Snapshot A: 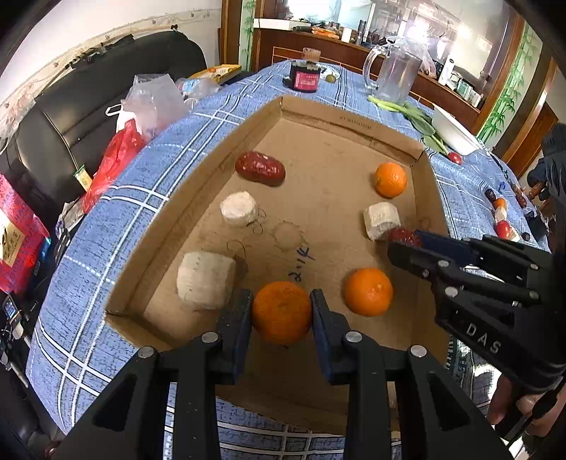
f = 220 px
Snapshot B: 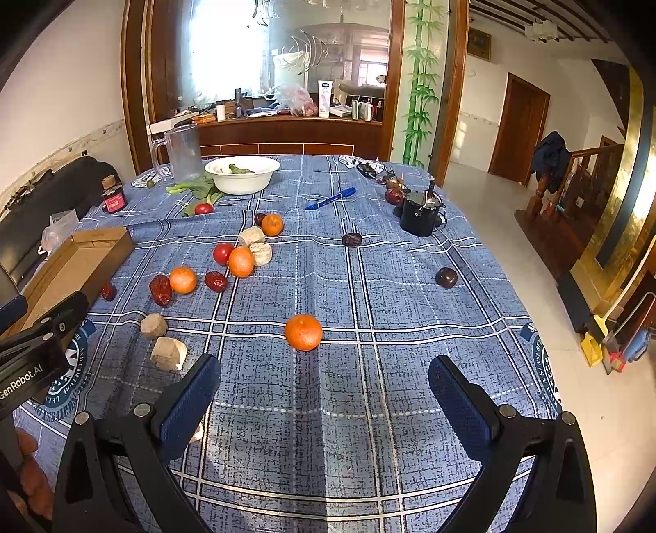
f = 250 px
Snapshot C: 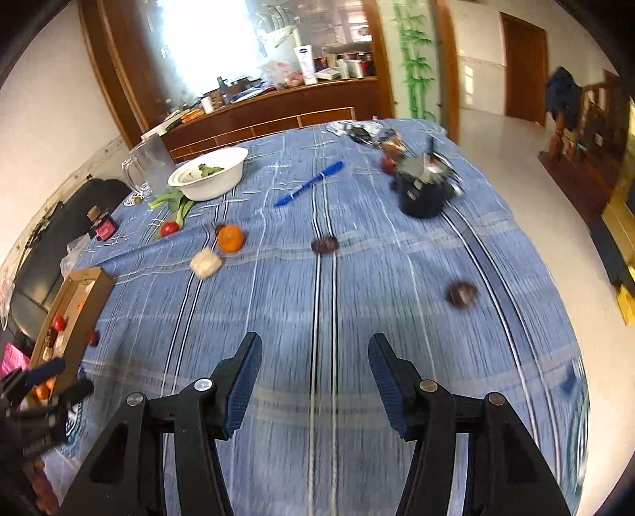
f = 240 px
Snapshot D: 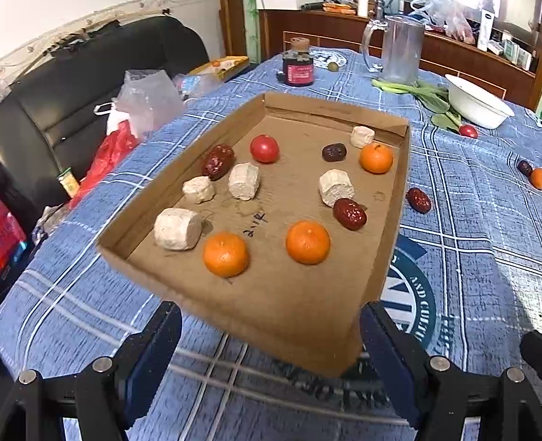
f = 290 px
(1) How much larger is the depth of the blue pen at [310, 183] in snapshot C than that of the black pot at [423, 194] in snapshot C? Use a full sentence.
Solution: The distance from the camera to the blue pen at [310, 183] in snapshot C exceeds that to the black pot at [423, 194] in snapshot C by 117mm.
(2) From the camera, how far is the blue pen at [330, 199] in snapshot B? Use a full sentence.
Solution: The camera sees the blue pen at [330, 199] in snapshot B at a depth of 439mm.
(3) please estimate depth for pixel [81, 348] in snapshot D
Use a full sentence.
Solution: The distance between the lens and pixel [81, 348] in snapshot D is 160mm.
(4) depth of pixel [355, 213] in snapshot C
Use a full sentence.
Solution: Relative to the camera, pixel [355, 213] in snapshot C sits at a depth of 272mm.
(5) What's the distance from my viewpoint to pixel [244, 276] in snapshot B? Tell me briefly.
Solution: Pixel [244, 276] in snapshot B sits 287mm from the camera.
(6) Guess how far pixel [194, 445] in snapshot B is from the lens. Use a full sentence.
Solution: Relative to the camera, pixel [194, 445] in snapshot B sits at a depth of 149mm.
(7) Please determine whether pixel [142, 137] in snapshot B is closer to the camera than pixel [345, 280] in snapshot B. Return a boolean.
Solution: false
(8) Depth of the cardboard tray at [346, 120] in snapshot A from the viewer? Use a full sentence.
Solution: The range from the camera to the cardboard tray at [346, 120] in snapshot A is 240mm.
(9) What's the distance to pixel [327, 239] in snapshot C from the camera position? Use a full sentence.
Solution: Looking through the camera, pixel [327, 239] in snapshot C is about 238mm away.
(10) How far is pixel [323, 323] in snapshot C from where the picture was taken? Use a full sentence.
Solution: Pixel [323, 323] in snapshot C appears at a camera distance of 196mm.
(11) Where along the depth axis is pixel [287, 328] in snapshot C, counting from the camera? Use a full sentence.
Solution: The z-distance from the camera to pixel [287, 328] in snapshot C is 201mm.
